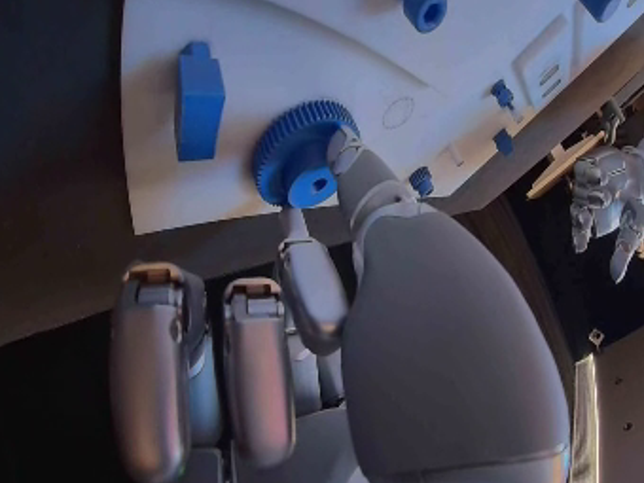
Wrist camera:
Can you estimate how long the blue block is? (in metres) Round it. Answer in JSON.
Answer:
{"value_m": 0.03}
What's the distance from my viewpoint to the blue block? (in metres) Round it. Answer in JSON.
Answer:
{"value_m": 0.06}
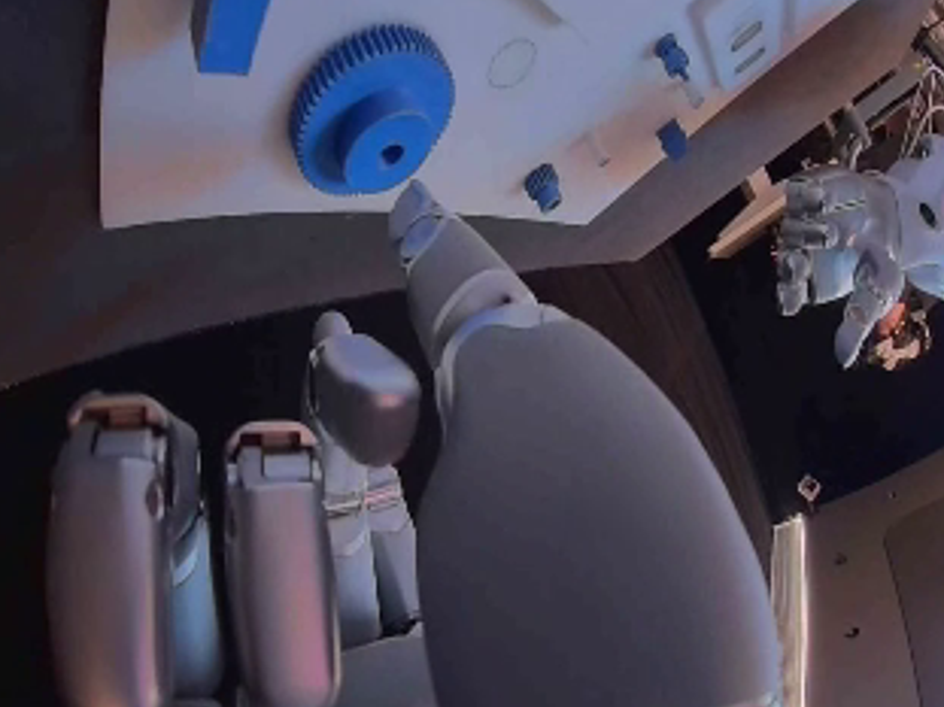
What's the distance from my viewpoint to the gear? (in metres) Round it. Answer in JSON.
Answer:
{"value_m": 0.12}
